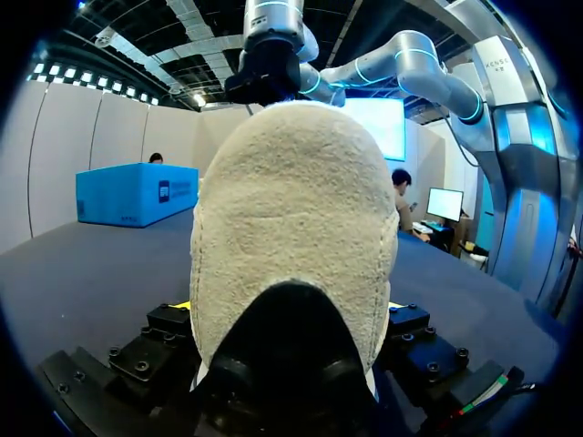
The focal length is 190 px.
How far from pixel (x=346, y=157) is pixel (x=444, y=171)? Answer in mm.
Answer:
3379
depth from camera for pixel (x=444, y=171)
Answer in mm.
Answer:
2242
Determine the additional camera distance of pixel (x=444, y=241) over pixel (x=313, y=142). Answer in mm.
Answer:
1705
Report the point-to-point distance between pixel (x=419, y=94) and pixel (x=412, y=240). Answer in mm.
Answer:
369
how far pixel (x=444, y=241) from pixel (x=442, y=132)
Answer in mm.
Answer:
2313
What is the depth value of pixel (x=442, y=132)? Answer in mm.
Answer:
2480
Please determine whether pixel (x=419, y=94) is closer to the camera than pixel (x=346, y=157). True or false?
Answer:
false
Please tell me the depth of pixel (x=412, y=240) as seen from the camera. Answer in mm.
Answer:
378
